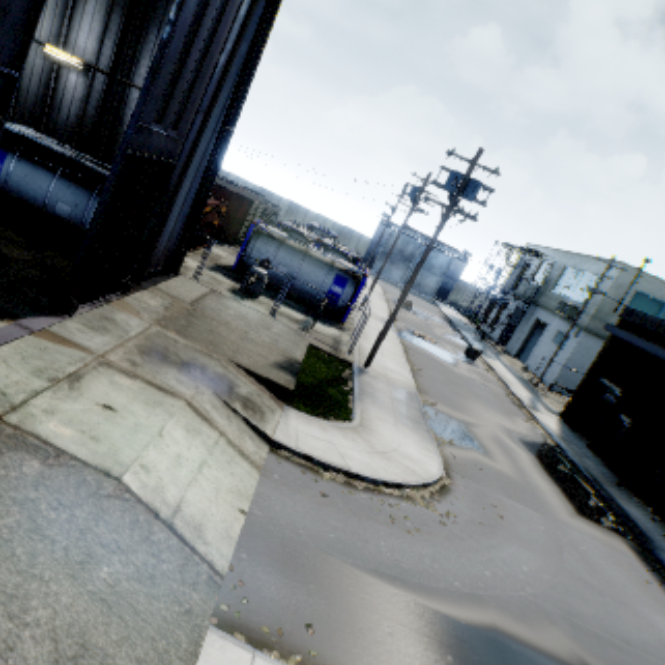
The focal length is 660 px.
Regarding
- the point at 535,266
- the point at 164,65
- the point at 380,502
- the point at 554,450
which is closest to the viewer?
the point at 164,65

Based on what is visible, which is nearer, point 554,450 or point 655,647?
point 655,647

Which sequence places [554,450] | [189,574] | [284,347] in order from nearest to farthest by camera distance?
[189,574] < [284,347] < [554,450]

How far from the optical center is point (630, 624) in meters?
17.1

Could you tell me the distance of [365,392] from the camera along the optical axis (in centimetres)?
2513

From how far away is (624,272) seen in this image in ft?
161

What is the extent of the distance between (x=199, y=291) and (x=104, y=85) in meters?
8.51

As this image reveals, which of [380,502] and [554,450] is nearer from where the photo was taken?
[380,502]

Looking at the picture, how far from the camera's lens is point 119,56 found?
23.0 m

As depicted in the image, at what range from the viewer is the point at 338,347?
3065 cm

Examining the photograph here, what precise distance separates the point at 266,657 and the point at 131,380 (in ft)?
23.5

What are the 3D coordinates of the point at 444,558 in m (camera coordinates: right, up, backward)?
(2.36, -5.05, -15.35)

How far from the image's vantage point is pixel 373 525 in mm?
15136

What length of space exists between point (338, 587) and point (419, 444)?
10.5 metres

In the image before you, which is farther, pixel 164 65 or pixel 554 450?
pixel 554 450

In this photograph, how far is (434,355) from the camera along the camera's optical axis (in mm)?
42875

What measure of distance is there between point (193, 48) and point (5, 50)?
27.6ft

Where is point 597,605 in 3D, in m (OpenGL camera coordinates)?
(6.21, -6.61, -17.19)

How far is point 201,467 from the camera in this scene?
12739 millimetres

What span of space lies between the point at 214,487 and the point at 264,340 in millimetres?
10930

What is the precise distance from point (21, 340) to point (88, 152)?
13.5m

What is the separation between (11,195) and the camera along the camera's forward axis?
72.1 feet

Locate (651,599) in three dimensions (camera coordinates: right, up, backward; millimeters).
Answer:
(8402, -7247, -19524)
